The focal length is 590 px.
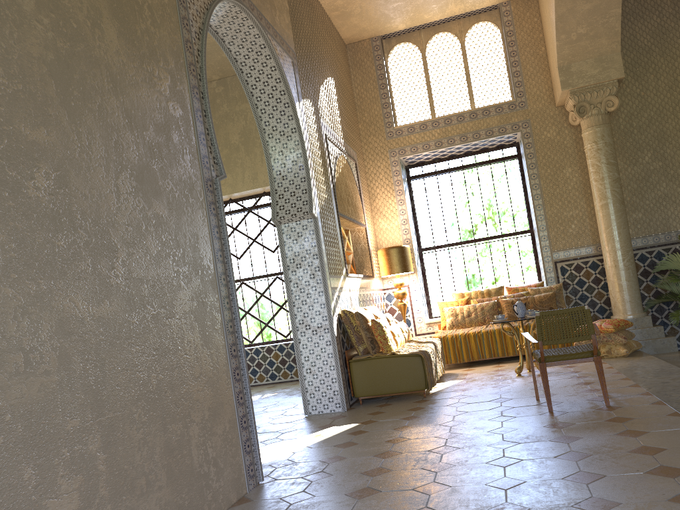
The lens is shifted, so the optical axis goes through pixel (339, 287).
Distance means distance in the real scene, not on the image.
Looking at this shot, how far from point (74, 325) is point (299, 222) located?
19.5ft

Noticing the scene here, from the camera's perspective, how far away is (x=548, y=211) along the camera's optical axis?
1319cm

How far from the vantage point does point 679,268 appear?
11557 mm

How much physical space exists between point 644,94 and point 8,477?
13710 mm

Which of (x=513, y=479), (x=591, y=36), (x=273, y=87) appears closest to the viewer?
(x=513, y=479)

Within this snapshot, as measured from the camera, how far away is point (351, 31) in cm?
1373

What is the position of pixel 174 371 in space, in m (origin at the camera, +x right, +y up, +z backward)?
(-1.33, -0.67, -4.71)

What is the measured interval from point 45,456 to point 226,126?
13.0 meters

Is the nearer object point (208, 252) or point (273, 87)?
point (208, 252)

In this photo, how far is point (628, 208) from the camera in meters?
12.8

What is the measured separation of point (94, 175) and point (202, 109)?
6.98 feet

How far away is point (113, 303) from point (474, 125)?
11.3 metres

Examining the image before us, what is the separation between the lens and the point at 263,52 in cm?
857

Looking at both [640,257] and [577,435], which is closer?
[577,435]

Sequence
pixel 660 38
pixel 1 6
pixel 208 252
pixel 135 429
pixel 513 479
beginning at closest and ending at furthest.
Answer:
pixel 1 6
pixel 135 429
pixel 513 479
pixel 208 252
pixel 660 38

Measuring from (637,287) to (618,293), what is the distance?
1.31 feet

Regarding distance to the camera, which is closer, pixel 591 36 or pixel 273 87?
pixel 273 87

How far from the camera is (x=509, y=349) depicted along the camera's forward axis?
12117 millimetres

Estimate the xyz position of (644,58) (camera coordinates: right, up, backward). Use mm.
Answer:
(6567, 4955, -12682)

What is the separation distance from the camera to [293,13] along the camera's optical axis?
10071 millimetres

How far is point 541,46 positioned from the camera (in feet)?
43.4

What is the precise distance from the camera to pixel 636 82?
12734 mm

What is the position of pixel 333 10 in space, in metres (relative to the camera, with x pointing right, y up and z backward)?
(-0.14, 5.96, -12.67)
